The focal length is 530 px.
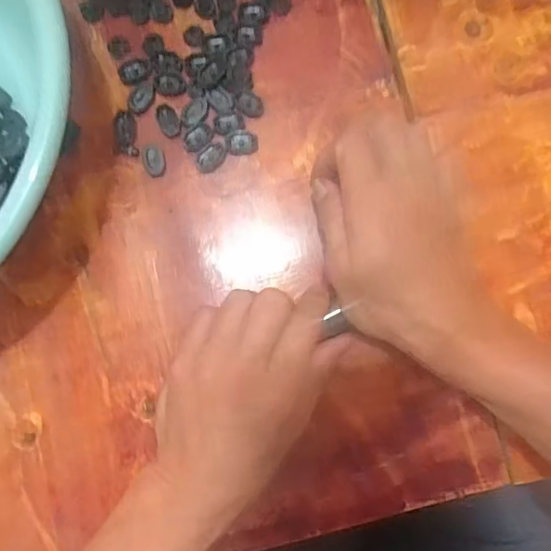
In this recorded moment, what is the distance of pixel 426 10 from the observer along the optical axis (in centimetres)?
37.0

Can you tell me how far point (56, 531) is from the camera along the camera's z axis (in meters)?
0.327

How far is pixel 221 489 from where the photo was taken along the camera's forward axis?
28.4cm

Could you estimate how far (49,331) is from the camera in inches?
13.61

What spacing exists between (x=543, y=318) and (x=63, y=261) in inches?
12.57

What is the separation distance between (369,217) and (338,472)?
0.164 metres

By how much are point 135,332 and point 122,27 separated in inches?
8.17

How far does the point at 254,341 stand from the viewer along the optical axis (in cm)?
28.0

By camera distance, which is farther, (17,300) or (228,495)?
(17,300)

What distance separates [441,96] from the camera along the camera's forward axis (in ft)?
1.196

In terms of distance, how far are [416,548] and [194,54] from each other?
0.421 meters

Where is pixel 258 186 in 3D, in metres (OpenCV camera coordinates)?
(-0.012, -0.060, 0.358)

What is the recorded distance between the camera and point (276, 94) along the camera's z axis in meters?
0.360

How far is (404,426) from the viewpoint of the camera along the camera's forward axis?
13.31 inches

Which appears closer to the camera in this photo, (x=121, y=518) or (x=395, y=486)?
(x=121, y=518)

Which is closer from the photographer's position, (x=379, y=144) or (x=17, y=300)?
(x=379, y=144)

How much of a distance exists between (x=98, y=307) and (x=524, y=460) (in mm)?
295

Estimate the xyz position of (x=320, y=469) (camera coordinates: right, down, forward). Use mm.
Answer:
(29, 123, 338)

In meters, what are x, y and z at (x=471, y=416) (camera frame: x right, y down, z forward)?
(0.128, 0.093, 0.349)

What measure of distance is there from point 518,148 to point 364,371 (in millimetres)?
185

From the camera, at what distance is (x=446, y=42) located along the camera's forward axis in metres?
0.368
